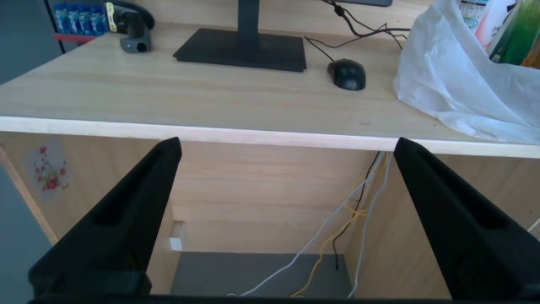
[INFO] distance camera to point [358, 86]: 42.7 cm.
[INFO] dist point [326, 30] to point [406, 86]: 37.3 cm.
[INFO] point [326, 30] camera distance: 69.7 cm.
